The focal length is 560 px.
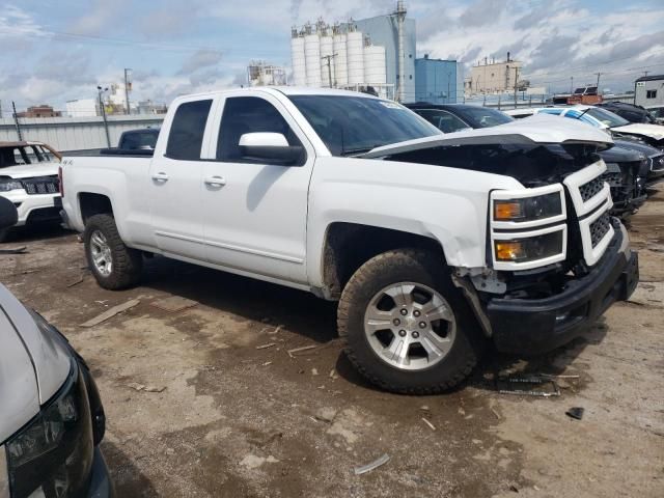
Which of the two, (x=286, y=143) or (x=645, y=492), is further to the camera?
(x=286, y=143)

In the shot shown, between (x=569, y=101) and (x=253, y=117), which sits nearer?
(x=253, y=117)

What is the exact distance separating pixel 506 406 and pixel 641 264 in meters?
3.64

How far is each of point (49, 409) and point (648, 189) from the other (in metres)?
11.3

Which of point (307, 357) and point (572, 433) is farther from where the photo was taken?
point (307, 357)

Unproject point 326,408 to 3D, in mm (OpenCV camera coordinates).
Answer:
(-35, 964, 3406)

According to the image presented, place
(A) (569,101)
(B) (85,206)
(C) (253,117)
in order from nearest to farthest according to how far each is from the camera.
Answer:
(C) (253,117) → (B) (85,206) → (A) (569,101)

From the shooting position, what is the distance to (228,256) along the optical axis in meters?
4.43

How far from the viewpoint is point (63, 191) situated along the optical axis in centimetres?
624

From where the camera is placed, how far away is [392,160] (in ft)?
11.5

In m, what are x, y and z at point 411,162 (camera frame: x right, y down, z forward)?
(0.49, -0.53, 3.44)

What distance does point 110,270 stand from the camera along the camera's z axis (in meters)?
5.86

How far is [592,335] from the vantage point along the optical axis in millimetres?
4234

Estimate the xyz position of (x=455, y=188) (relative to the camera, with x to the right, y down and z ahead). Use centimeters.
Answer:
(67, -33, 304)

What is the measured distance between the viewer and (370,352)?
3.46m

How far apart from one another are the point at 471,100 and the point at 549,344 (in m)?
51.4

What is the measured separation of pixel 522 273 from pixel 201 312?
3166 mm

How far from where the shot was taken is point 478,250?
2.96 meters

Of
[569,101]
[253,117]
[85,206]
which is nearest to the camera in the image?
[253,117]

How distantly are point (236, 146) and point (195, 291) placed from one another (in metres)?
2.05

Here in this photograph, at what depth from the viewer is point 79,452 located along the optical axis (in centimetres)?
165

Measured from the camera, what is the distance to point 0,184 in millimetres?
9062

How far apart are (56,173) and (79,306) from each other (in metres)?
4.68
